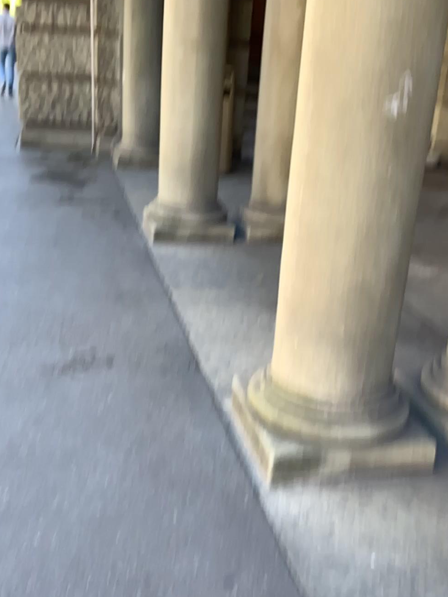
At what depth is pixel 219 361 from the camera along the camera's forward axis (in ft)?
10.8

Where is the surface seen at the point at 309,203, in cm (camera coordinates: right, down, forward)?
(26, -29, 224)

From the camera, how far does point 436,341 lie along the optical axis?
358 centimetres

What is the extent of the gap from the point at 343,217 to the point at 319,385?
1.86 ft

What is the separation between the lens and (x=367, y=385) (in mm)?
2409

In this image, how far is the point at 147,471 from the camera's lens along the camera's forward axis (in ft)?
7.98

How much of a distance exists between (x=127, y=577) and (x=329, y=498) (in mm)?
710

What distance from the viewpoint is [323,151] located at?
85.3 inches

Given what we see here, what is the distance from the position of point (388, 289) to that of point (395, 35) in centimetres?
75

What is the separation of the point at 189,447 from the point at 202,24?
126 inches

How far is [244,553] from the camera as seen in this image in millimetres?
2039

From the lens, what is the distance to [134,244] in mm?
4957

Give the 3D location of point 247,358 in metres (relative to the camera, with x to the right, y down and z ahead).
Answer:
(0.11, 0.27, 3.32)

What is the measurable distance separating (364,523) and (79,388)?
1322 mm

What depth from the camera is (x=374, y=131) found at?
2.11 m

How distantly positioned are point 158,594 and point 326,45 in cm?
156

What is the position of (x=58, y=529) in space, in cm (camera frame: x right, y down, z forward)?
(-48, 67, 213)

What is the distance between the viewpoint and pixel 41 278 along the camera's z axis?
4234mm
